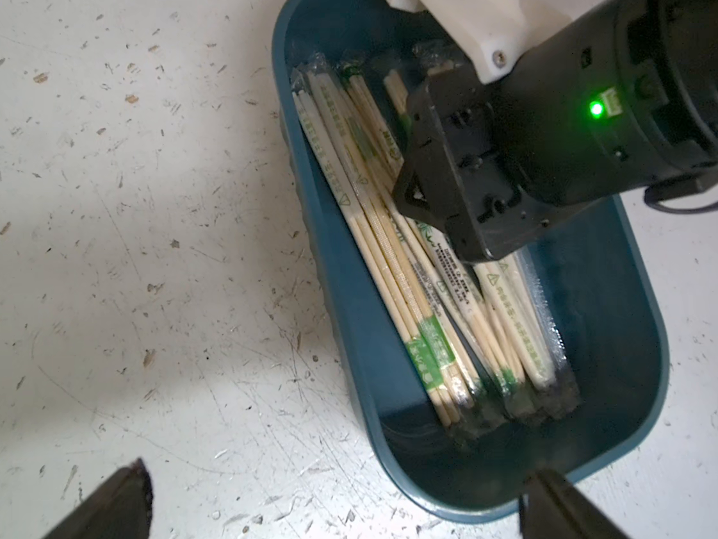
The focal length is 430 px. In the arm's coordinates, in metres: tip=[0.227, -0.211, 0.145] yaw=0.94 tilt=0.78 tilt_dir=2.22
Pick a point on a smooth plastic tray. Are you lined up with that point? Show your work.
Smooth plastic tray: at (337, 20)
Where the gripper would land if lowered straight down: (266, 422)
Error right in the picture ~ 0.024 m
Error up in the picture ~ 0.197 m
Picture right, in the arm's axes = (cos(yaw), sin(yaw)) = (cos(0.94), sin(0.94)) = (0.590, 0.808)
Picture up, in the arm's axes = (-sin(yaw), cos(yaw)) = (-0.808, 0.590)
Move = error right * picture right + error up * picture up = 0.024 * (0.590, 0.808) + 0.197 * (-0.808, 0.590) = (-0.145, 0.136) m
Target = tip + move = (0.227, -0.211) + (-0.145, 0.136) = (0.082, -0.075) m
Length of the move = sqrt((-0.145)**2 + 0.136**2) = 0.199 m
Lined up (within 0.02 m)? 0.199 >= 0.02, so no
